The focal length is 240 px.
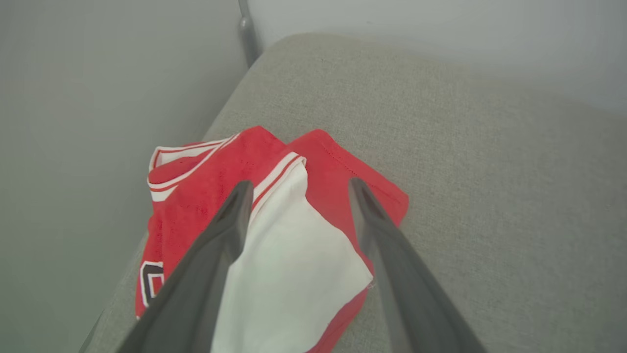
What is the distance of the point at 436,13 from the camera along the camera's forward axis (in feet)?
1.35

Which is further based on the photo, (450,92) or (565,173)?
(450,92)

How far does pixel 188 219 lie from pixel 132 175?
0.30 m

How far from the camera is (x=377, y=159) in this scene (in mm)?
254

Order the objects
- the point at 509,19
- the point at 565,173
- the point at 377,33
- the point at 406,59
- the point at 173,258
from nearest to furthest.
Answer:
the point at 173,258, the point at 565,173, the point at 406,59, the point at 509,19, the point at 377,33

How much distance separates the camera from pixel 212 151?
222 mm

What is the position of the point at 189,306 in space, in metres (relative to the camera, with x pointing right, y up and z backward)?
(-0.030, -0.034, -0.059)

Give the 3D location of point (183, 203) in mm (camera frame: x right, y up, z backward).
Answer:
(-109, -29, -203)

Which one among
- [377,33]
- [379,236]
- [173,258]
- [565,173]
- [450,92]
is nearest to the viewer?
[379,236]

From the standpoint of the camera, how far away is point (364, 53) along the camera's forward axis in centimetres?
34.6

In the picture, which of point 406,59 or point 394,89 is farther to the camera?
point 406,59

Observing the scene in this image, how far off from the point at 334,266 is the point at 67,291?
45.8 cm

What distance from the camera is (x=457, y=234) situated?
216 millimetres

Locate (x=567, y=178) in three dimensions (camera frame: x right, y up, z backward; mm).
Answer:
(268, -9, -239)

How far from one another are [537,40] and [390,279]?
538 millimetres

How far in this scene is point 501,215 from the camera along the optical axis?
222 mm

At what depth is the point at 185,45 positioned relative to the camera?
42.3cm

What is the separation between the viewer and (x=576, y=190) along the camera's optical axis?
0.763 ft

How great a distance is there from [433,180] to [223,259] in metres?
0.22

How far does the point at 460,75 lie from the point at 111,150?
1.713 ft

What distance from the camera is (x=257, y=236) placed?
17.8 cm

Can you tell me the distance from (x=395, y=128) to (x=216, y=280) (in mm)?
250

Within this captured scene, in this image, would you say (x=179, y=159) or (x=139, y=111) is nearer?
(x=179, y=159)
